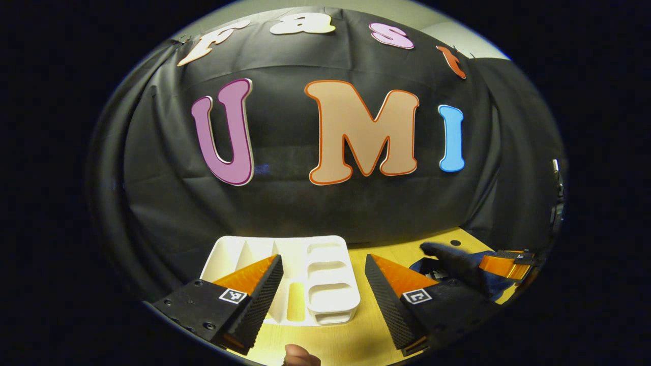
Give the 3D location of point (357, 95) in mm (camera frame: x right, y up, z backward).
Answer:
(75, 228, -311)

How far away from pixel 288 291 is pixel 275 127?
1.671ft

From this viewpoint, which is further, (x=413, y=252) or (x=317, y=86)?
(x=413, y=252)

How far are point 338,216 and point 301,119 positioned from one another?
0.999 feet

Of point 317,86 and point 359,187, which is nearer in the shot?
point 317,86

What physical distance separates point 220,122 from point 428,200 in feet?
2.19

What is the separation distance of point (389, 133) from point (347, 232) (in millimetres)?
348

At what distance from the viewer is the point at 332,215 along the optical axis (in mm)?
445

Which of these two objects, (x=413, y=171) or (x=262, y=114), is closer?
(x=262, y=114)

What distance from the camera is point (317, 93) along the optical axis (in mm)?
302

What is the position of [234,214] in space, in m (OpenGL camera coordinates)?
(-0.275, -0.102, -0.435)

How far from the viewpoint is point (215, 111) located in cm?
29.4

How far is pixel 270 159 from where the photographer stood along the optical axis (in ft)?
1.20

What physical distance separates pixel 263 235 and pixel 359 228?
30.8cm

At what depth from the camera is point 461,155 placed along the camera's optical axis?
1.412ft

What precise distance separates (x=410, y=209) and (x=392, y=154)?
21.6 cm

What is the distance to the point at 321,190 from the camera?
16.31 inches

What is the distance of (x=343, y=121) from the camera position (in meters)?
0.34

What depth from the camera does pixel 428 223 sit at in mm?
516

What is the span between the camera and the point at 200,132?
31.1 cm

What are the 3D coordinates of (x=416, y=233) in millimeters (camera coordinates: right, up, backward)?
(353, -209, -526)
